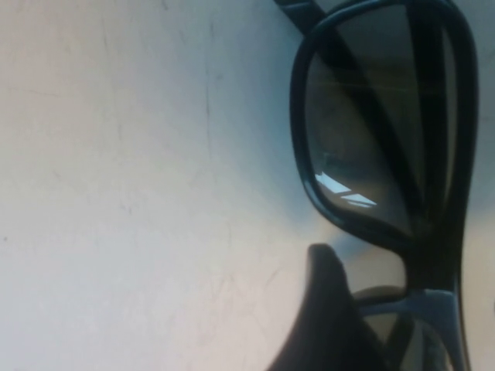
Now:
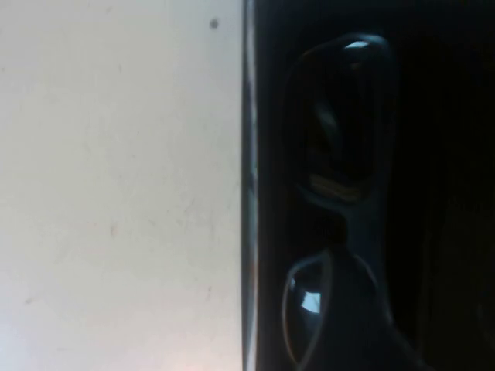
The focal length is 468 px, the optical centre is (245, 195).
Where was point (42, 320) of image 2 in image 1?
out of view
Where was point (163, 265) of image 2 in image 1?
out of view
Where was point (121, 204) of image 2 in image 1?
out of view
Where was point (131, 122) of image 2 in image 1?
out of view
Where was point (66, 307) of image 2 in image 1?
out of view
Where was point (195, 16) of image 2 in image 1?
out of view
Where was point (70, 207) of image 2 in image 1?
out of view
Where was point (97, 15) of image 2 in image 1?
out of view
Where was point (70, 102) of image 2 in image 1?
out of view
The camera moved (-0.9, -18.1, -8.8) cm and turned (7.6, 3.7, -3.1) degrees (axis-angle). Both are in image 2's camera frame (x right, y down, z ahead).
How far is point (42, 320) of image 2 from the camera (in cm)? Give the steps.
In image 1: out of view, so can't triangulate
Depth by eye ≈ 19.6 cm
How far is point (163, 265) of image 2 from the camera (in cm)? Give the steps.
In image 1: out of view, so can't triangulate
Depth by eye ≈ 19.4 cm
